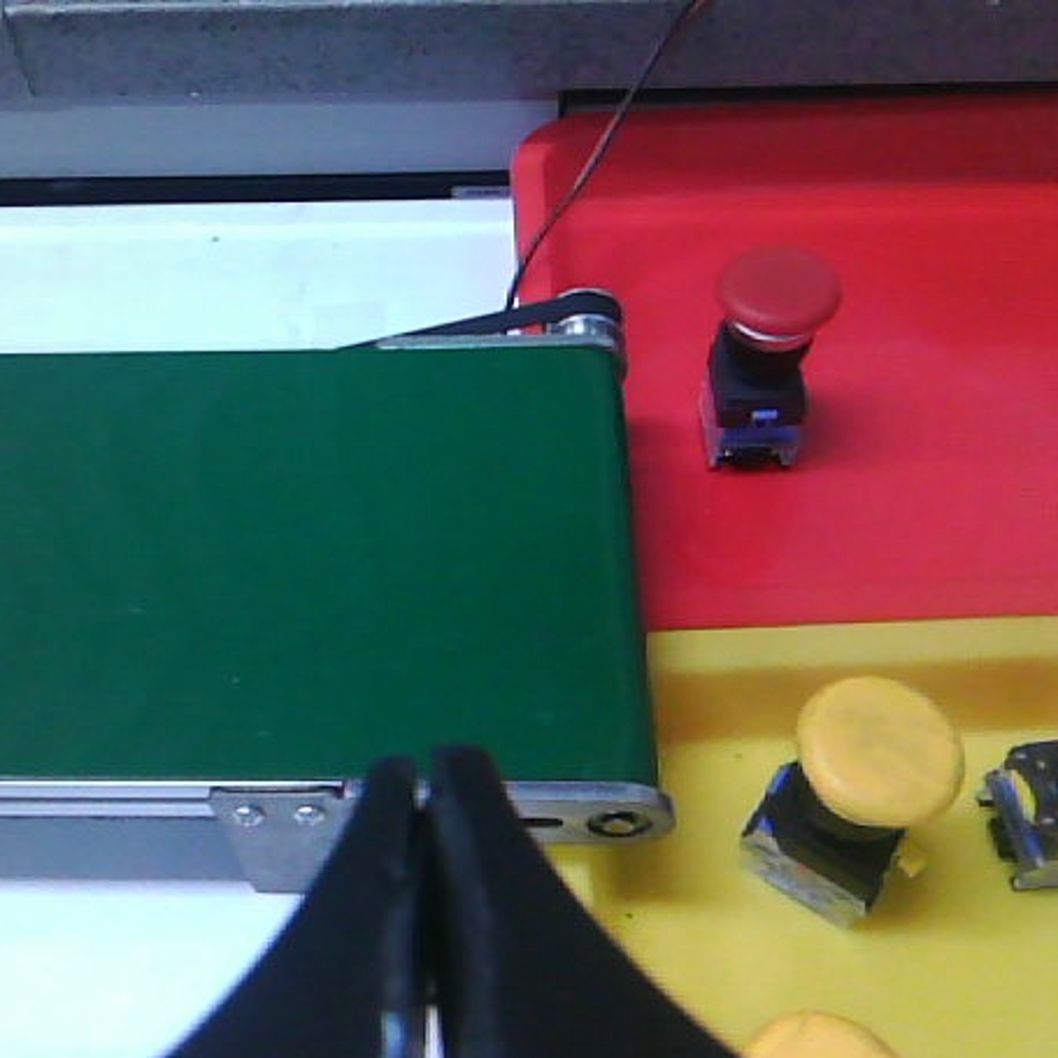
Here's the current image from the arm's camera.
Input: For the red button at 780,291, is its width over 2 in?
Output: No
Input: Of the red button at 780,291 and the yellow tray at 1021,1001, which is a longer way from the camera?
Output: red button
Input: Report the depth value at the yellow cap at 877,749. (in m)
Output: 0.267
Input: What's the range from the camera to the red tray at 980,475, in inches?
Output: 15.9
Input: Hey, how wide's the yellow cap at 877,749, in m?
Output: 0.036
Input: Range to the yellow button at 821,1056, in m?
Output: 0.232
